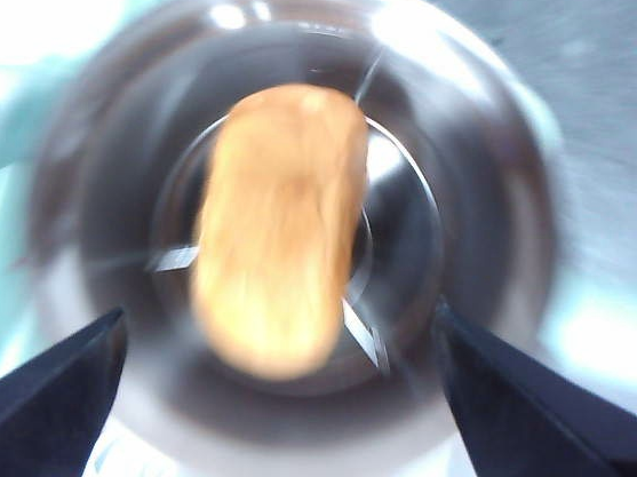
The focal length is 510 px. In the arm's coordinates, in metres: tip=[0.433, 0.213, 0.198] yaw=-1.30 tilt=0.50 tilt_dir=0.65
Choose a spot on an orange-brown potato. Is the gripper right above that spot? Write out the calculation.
Orange-brown potato: pixel (281, 227)
Where the gripper would land: (301, 311)
Offset right in the picture ≈ -0.006 m
Offset up in the picture ≈ 0.024 m
Picture right, in the arm's axes = (cos(yaw), sin(yaw)) = (cos(-1.30), sin(-1.30)) = (0.267, -0.964)
Picture up, in the arm's axes = (-sin(yaw), cos(yaw)) = (0.964, 0.267)
Move = offset right * picture right + offset up * picture up = -0.006 * (0.267, -0.964) + 0.024 * (0.964, 0.267) = (0.022, 0.012) m
Goal = tip + move = (0.433, 0.213) + (0.022, 0.012) = (0.455, 0.225) m
Length of the move = sqrt(0.022^2 + 0.012^2) = 0.025 m
Lined up (within 0.02 m)? 0.025 >= 0.02, so no
